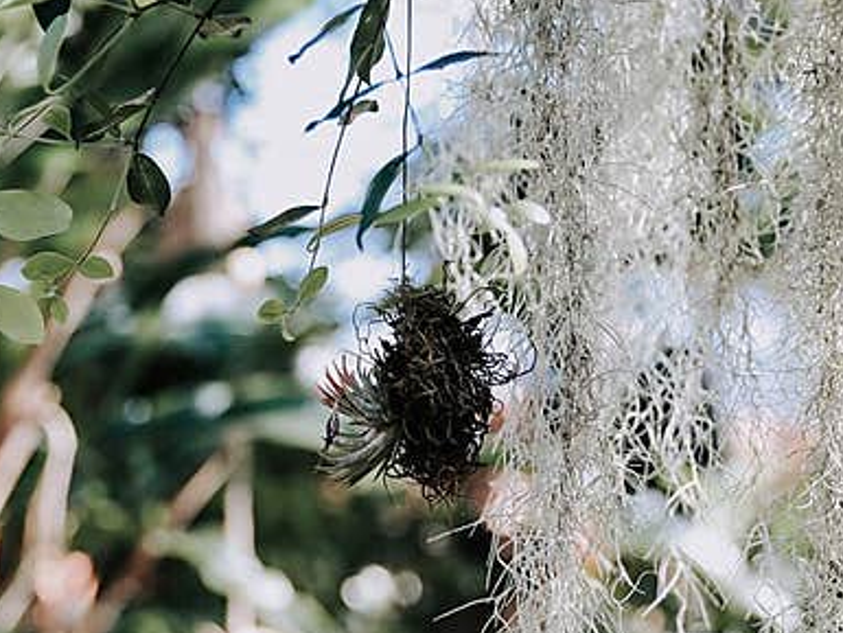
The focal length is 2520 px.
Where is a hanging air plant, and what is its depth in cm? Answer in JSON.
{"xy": [414, 393], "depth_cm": 142.1}
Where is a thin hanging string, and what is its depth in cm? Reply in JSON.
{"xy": [406, 121], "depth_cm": 137.3}
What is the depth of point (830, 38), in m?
1.39
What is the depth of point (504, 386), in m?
1.43
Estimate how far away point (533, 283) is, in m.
1.39
